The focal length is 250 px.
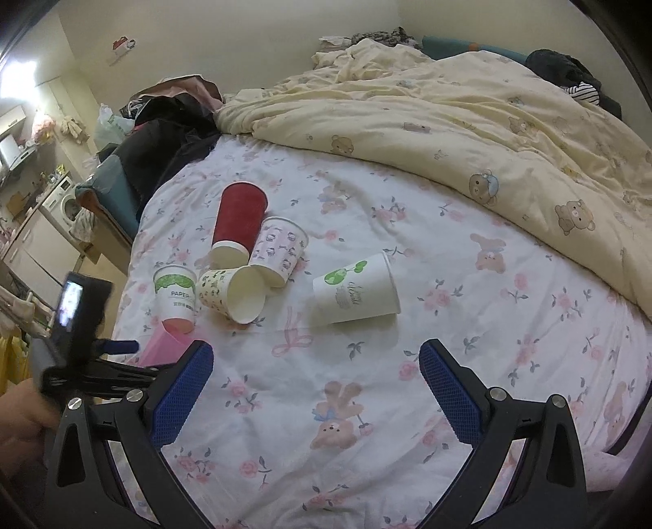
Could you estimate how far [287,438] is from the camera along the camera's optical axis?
21.6 centimetres

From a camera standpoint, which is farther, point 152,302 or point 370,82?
point 370,82

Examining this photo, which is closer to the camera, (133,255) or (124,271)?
(133,255)

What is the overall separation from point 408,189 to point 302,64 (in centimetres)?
138.6

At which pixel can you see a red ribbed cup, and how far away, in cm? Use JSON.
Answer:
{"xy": [236, 224], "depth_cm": 36.6}

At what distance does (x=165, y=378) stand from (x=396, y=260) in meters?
0.297

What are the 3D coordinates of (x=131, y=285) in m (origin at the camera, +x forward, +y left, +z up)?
(0.403, 0.370, -0.028)

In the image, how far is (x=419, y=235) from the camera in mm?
324

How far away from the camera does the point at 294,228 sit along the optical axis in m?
0.323

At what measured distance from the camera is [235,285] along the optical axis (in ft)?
0.932

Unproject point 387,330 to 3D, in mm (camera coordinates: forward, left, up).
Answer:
(266, -80, -66)

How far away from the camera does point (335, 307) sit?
0.253 meters

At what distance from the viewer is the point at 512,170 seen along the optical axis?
269mm

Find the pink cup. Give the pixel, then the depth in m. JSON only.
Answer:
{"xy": [161, 346], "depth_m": 0.250}

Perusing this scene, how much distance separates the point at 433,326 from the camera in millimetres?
251

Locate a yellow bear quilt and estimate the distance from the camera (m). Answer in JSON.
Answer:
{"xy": [468, 122], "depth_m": 0.381}

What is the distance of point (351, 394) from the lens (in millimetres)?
233

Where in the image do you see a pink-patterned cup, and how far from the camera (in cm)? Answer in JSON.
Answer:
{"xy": [277, 252], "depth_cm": 30.5}

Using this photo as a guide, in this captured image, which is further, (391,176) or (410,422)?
(391,176)

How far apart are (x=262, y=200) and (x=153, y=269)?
0.262 m

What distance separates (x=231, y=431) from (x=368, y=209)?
36.3 cm

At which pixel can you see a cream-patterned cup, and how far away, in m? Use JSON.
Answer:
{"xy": [230, 289], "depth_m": 0.277}
